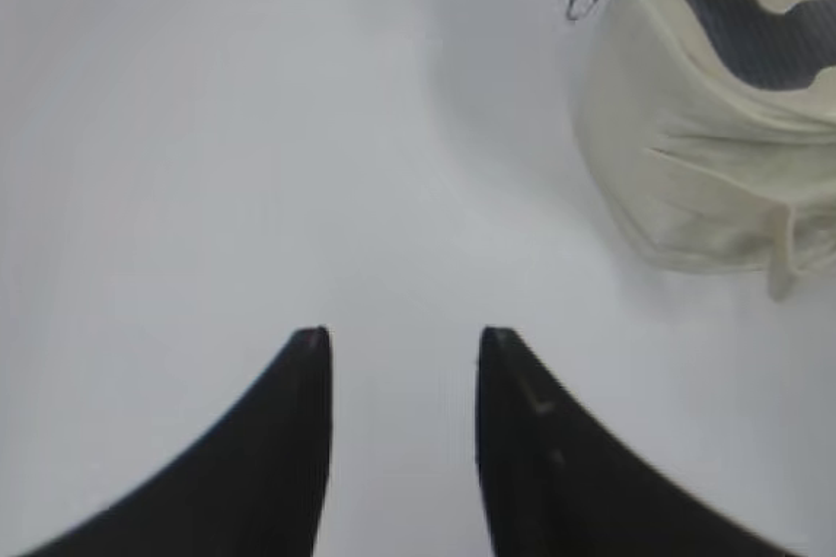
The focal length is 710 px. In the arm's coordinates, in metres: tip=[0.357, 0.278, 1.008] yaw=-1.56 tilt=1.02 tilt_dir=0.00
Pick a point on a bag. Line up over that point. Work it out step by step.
Bag: pixel (710, 149)
Spot straight below the gripper: below the picture
Error right in the picture: about 0.158 m
Error up in the picture: about 0.187 m
Picture right, in the arm's axes = (cos(yaw), sin(yaw)) = (cos(-1.56), sin(-1.56)) = (0.011, -1.000)
Picture up, in the arm's axes = (-sin(yaw), cos(yaw)) = (1.000, 0.011)
Move = error right * picture right + error up * picture up = 0.158 * (0.011, -1.000) + 0.187 * (1.000, 0.011) = (0.189, -0.156) m
Goal = tip + move = (0.357, 0.278) + (0.189, -0.156) = (0.546, 0.122) m
Distance to move = sqrt(0.189^2 + (-0.156)^2) = 0.245 m
Lined up already (within 0.02 m)? 0.245 >= 0.02, so no
